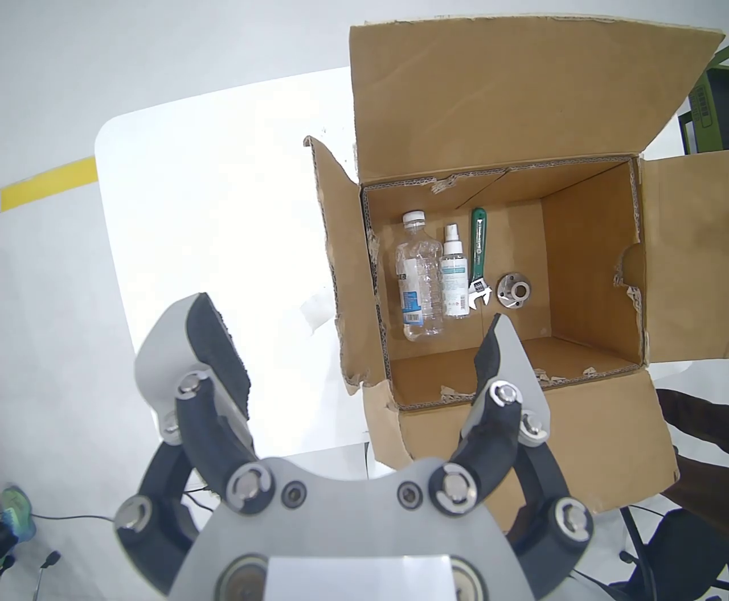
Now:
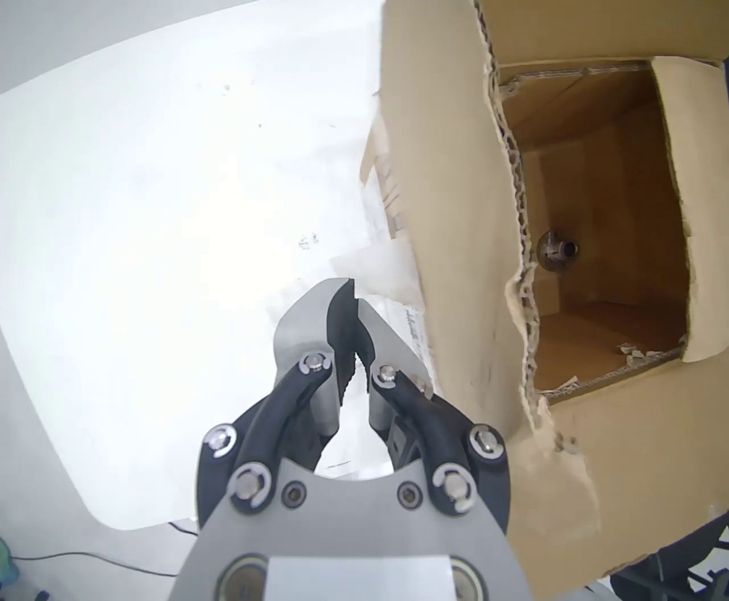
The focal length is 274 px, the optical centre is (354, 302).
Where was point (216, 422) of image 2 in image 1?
[282, 382]
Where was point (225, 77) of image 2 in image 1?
[323, 122]
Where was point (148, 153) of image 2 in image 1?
[260, 173]
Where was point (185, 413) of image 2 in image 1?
[259, 373]
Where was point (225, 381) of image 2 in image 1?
[294, 351]
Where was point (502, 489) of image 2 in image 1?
on the gripper
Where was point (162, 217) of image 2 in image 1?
[265, 220]
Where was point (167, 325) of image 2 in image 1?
[256, 302]
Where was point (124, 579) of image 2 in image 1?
hidden
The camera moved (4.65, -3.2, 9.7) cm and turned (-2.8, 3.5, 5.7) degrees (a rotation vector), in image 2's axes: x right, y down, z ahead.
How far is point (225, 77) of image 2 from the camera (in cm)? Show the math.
Match in image 1: (323, 122)
Lens distortion: too large to triangulate
Estimated depth ≈ 29.4 cm
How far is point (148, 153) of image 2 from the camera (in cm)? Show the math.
Match in image 1: (260, 173)
Lens distortion: too large to triangulate
Estimated depth ≈ 29.7 cm
